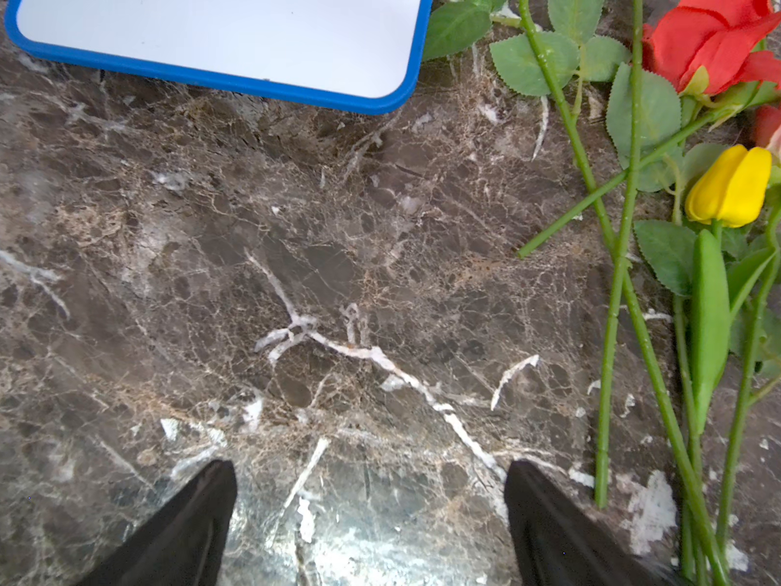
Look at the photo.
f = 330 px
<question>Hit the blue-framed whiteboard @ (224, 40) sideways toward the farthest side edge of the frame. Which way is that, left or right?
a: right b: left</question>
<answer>a</answer>
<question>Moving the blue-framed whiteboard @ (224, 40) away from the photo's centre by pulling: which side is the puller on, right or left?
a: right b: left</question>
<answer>b</answer>
